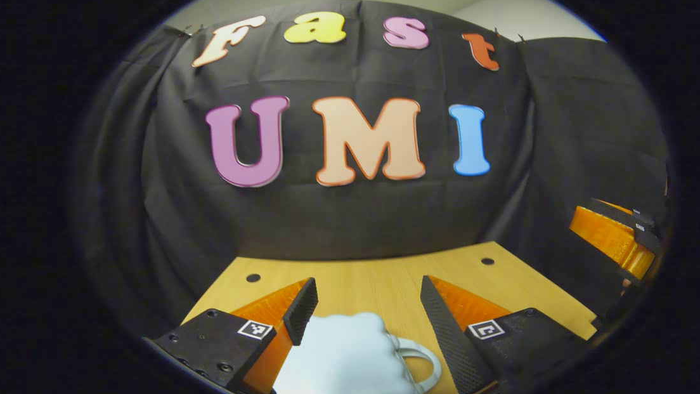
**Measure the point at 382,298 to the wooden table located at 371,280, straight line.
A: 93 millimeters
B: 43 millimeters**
A: 93 millimeters

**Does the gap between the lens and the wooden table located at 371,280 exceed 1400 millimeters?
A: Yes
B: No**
B: No

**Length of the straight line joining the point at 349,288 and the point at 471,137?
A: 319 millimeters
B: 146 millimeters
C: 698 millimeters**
C: 698 millimeters

